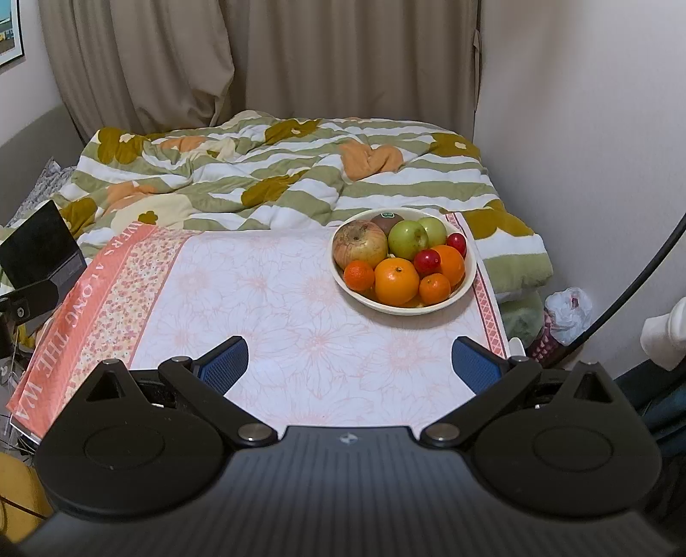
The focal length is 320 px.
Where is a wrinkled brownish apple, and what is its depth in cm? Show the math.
Location: (359, 243)
Endpoints: (332, 245), (387, 243)
Apparent size = sqrt((387 - 332)^2 + (245 - 243)^2) = 55 px
Physical size ≈ 7.0 cm
Distance = focal length * physical size / apparent size = 320 * 7.0 / 55 = 40.7 cm
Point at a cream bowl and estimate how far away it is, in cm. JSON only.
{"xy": [469, 279], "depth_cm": 38.3}
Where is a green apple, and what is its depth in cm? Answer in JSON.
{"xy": [407, 238], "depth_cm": 38.6}
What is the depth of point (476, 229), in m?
0.643
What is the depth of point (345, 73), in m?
1.286
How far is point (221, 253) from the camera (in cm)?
47.3
